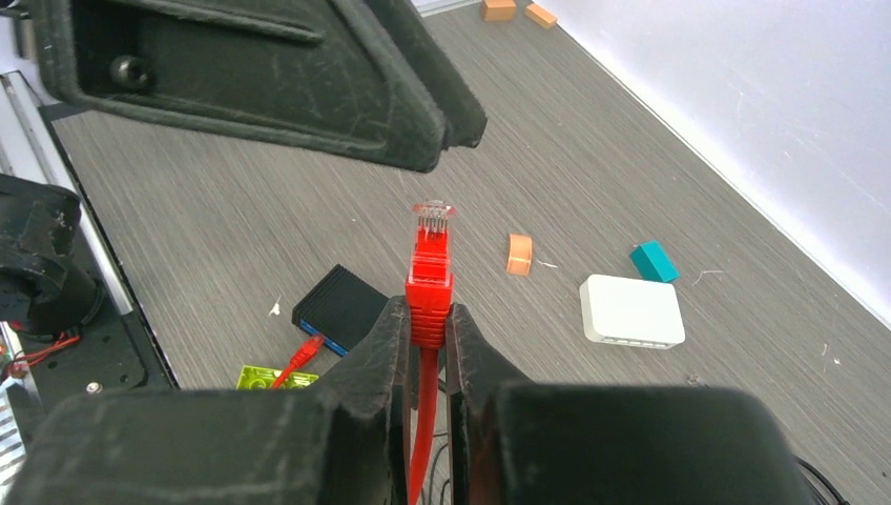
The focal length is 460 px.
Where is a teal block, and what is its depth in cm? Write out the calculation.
Location: (650, 260)
Endpoints: (641, 245), (665, 282)
Apparent size = √((665 − 641)² + (282 − 245)²) = 44 px
Real size ≈ 4.9 cm
Distance = focal length × real size ÷ apparent size = 460 × 4.9 ÷ 44 = 51.2 cm
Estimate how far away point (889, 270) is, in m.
0.56
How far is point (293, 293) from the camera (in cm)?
44.4
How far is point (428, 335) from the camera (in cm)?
13.4
